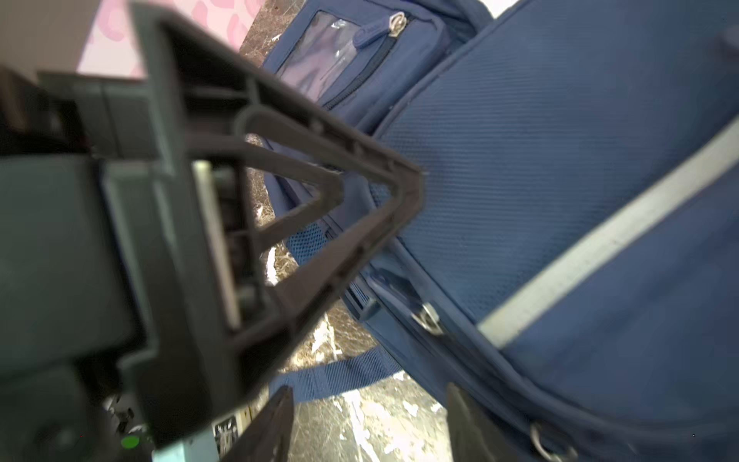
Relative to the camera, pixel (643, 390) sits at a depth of 3.2 inches.
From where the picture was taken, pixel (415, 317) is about 4.7 inches away.
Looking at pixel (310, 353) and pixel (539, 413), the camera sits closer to pixel (539, 413).
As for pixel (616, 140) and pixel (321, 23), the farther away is pixel (321, 23).
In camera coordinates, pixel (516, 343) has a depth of 3.6 inches.
